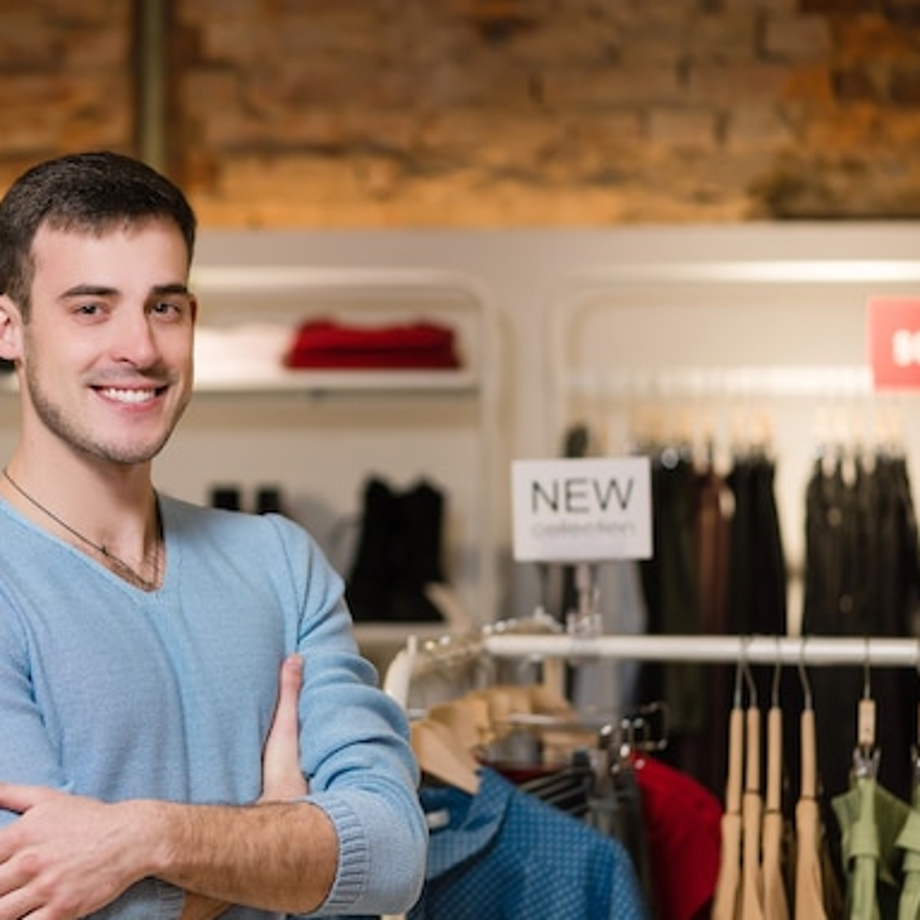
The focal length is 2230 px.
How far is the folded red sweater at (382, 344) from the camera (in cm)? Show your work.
Edges: (289, 344), (456, 344)
Real size ≈ 36.4 cm
Size in the image = 456 - 289 = 167 px
Distance from the camera = focal length × real size / size in the image = 2230 × 36.4 / 167 = 486.1 cm
